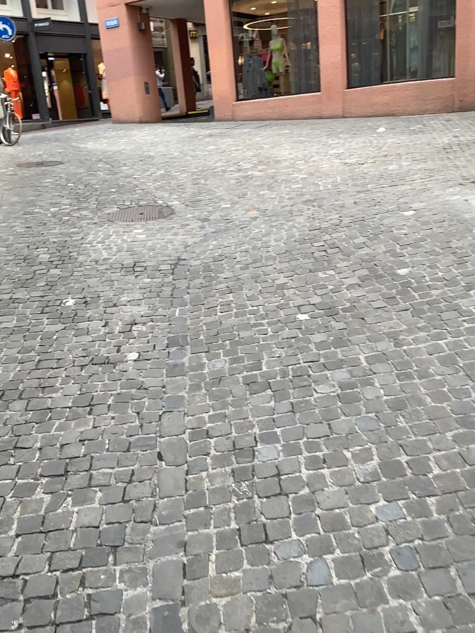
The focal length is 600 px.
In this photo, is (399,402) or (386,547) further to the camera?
(399,402)

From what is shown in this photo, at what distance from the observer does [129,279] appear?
4.51m

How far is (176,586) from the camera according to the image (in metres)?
1.88

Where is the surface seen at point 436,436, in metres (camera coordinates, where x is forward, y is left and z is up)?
(2.36, -0.79, -0.48)

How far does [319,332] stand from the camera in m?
3.31

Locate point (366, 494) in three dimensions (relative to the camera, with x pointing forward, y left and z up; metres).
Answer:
(2.12, -0.46, -0.64)

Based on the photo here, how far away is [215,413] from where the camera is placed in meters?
2.74

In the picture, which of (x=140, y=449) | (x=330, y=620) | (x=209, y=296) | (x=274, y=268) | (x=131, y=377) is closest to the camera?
(x=330, y=620)

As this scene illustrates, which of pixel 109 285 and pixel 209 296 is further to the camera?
pixel 109 285

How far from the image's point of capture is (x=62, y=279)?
4613 mm

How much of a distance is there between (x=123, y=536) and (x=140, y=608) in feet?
1.05

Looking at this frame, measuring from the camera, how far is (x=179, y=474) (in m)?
2.37

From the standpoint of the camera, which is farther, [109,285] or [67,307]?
[109,285]

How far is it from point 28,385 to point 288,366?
136cm

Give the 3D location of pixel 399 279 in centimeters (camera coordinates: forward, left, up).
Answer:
(378, -104, 24)

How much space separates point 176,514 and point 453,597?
38.1 inches

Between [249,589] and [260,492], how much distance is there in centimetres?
43

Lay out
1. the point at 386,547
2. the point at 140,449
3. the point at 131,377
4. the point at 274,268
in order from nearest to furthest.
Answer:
the point at 386,547, the point at 140,449, the point at 131,377, the point at 274,268

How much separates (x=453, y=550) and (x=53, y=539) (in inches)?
53.1

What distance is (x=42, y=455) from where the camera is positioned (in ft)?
8.43

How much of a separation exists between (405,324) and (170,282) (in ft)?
6.06

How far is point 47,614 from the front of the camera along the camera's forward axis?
182cm

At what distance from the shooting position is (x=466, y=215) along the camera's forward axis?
4.67 metres
